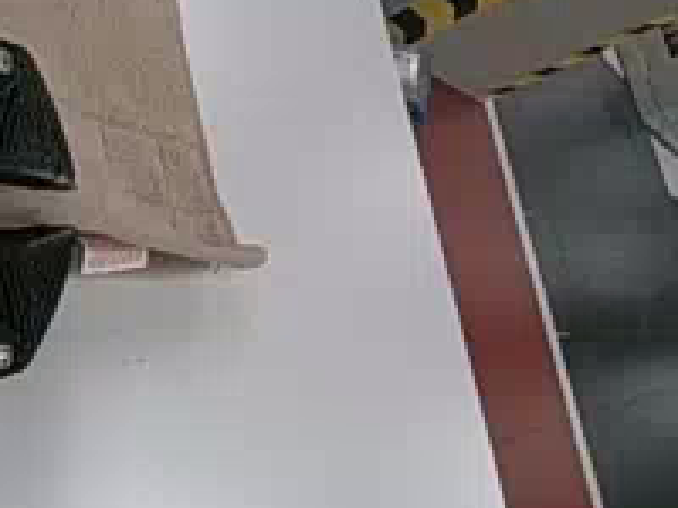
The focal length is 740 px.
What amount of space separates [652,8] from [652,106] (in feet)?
14.164

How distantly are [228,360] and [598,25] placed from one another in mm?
2580

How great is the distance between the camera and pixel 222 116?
36.2 centimetres

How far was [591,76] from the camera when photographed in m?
5.169

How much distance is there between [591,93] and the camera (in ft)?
16.423

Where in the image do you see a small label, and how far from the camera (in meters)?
[113, 255], 0.272 meters

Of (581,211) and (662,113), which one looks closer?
(581,211)

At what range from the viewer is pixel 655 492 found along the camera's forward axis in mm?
3473

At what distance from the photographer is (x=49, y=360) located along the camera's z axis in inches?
9.78

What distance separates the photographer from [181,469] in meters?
0.280

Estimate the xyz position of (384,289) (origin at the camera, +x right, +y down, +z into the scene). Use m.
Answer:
(0.026, 0.020, 0.433)

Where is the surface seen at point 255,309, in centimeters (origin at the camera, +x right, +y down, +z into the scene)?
(-3.8, 2.5, 33.9)

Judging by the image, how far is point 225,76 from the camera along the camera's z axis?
0.373 m

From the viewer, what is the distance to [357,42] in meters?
0.501

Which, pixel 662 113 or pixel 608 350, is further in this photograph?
pixel 662 113

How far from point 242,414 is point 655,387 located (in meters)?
4.133

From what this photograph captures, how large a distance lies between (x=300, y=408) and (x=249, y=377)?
0.035m

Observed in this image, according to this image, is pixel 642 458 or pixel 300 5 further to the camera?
pixel 642 458
